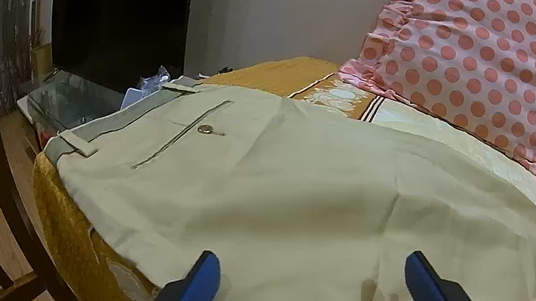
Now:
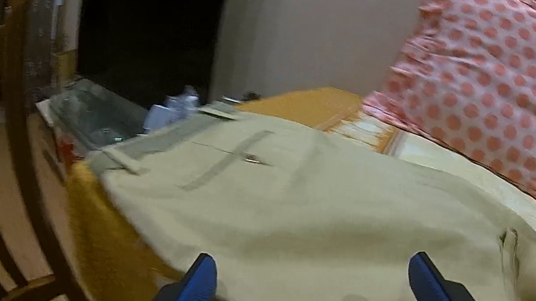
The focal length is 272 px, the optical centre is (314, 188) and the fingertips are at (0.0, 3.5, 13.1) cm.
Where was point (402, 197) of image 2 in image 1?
[377, 165]
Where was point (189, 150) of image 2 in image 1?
[145, 127]
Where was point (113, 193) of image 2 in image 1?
[65, 178]
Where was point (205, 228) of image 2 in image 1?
[151, 208]
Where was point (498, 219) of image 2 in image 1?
[485, 188]
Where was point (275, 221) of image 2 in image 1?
[226, 195]
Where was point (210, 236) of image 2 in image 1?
[156, 217]
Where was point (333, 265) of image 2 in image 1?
[294, 242]
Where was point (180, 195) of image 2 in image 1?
[129, 175]
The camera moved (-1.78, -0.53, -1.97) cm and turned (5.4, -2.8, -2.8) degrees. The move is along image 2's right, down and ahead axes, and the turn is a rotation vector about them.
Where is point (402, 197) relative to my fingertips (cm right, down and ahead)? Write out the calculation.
In image 1: (377, 165)
Lens distortion: too large to triangulate
Depth ≈ 24.0 cm
Right of the camera ≈ 8.0 cm
Down from the camera ≈ 0.8 cm
From the fingertips = (right, down, depth) − fingertips = (8.0, 0.8, 24.0) − (0.0, 3.5, 13.1) = (8.0, -2.7, 10.9) cm
Between the fingers? no
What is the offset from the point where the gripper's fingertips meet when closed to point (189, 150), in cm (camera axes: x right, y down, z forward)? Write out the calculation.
In image 1: (145, 127)
Lens distortion: too large to triangulate
Depth ≈ 21.6 cm
Right of the camera ≈ -10.8 cm
Down from the camera ≈ -3.2 cm
From the fingertips = (right, down, depth) − fingertips = (-10.8, -3.2, 21.6) − (0.0, 3.5, 13.1) = (-10.8, -6.7, 8.5) cm
Between the fingers? no
